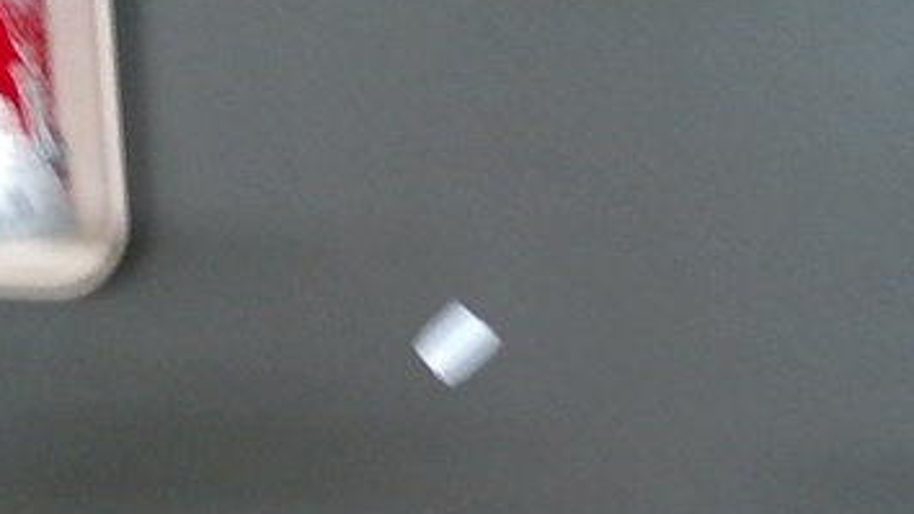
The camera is 39.8 centimeters above the work surface.
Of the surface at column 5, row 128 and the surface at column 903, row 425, the surface at column 5, row 128 is higher.
